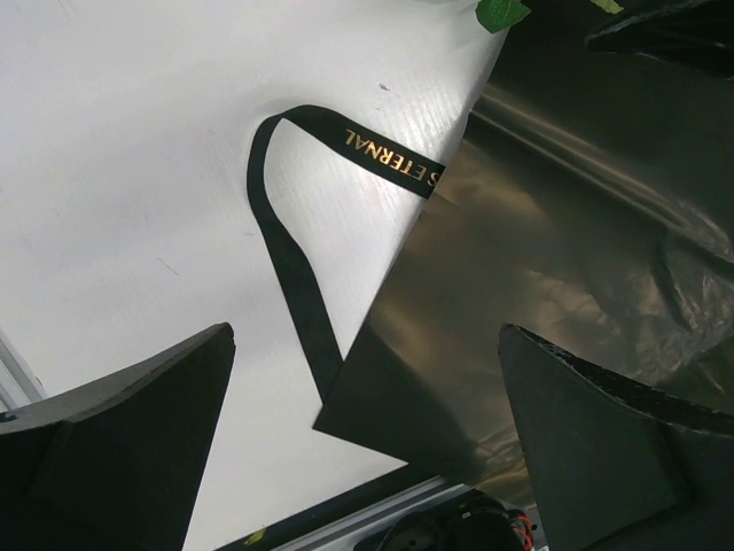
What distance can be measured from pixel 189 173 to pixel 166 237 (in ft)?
0.145

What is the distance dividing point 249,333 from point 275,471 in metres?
0.117

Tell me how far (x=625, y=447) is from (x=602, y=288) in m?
0.308

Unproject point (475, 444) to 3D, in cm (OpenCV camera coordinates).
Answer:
(8.8, 13.4, 37.0)

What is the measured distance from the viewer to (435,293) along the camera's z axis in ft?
1.084

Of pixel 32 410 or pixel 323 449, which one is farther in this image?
pixel 323 449

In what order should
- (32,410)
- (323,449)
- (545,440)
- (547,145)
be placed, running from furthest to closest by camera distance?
(323,449), (547,145), (545,440), (32,410)

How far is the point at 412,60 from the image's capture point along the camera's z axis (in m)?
0.288

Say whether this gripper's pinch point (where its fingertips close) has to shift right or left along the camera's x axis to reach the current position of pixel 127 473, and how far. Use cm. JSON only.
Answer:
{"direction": "left", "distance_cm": 4.5}

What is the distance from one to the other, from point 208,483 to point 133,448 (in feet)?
0.977

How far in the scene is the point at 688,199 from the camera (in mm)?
339

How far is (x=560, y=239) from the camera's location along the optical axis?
1.091ft

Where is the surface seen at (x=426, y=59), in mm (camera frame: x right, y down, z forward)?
(37, -144, 289)

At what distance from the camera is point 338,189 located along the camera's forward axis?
303 mm

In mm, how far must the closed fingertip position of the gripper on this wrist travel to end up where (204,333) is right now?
50

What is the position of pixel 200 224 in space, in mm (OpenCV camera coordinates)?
(-111, -38, 296)

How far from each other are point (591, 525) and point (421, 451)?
292mm

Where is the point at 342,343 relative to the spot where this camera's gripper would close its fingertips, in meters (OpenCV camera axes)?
(-0.018, 0.028, 0.182)

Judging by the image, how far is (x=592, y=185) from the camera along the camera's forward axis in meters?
0.324

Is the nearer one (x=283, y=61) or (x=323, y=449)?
(x=283, y=61)

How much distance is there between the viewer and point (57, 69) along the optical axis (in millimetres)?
261

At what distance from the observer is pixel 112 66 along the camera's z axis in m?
0.265

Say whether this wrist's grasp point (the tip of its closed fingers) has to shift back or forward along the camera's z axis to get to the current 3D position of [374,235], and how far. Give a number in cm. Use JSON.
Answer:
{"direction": "forward", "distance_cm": 16.5}

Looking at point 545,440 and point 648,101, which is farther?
point 648,101

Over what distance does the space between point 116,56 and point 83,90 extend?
0.028 metres

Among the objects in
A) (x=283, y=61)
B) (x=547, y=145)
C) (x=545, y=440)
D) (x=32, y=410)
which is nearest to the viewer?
(x=32, y=410)

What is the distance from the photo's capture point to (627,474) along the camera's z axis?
75mm
